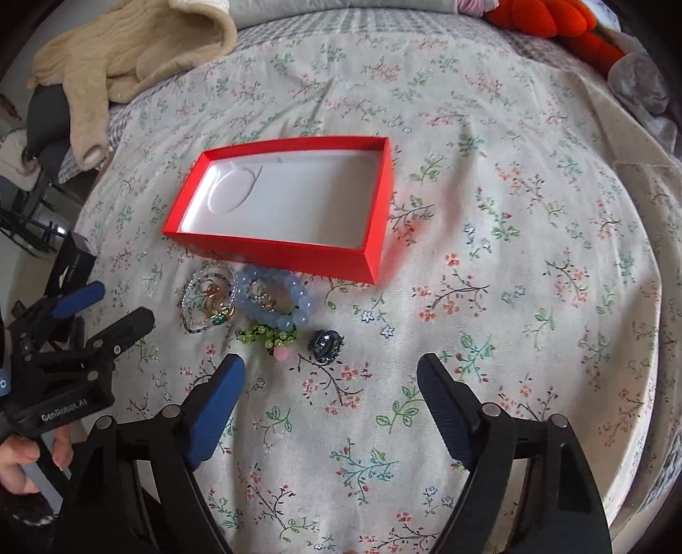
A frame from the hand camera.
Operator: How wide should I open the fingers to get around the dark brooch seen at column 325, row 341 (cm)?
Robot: The real-world width of the dark brooch seen at column 325, row 341 is close to 2.1 centimetres.
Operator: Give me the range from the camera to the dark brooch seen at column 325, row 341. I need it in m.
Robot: In camera coordinates, the dark brooch seen at column 325, row 341 has a depth of 0.176 metres.
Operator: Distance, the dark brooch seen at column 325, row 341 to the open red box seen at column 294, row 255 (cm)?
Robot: The straight-line distance between the dark brooch seen at column 325, row 341 and the open red box seen at column 294, row 255 is 6.1 centimetres.
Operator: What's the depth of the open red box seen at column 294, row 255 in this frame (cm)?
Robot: The open red box seen at column 294, row 255 is at a depth of 16.9 centimetres.
